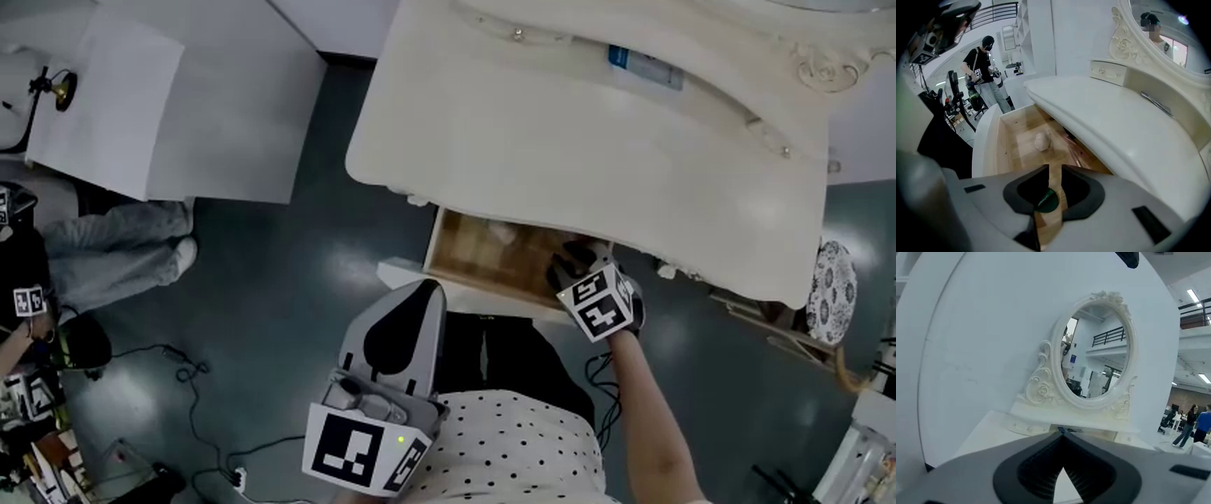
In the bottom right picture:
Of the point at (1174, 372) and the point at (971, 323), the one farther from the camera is the point at (1174, 372).
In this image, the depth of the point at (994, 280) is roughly 52.4cm.
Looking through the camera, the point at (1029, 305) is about 57.2cm away.
